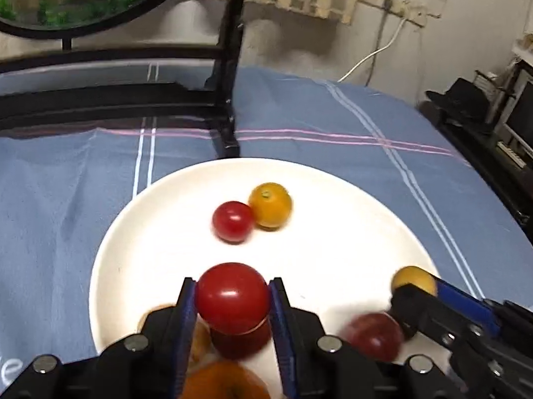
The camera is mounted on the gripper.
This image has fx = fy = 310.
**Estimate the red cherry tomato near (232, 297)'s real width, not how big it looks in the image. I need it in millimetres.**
27 mm

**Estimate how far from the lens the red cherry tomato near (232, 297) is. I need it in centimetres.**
10.5 cm

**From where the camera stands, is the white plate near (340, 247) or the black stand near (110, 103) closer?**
the white plate

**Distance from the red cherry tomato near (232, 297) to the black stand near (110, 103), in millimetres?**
278 mm

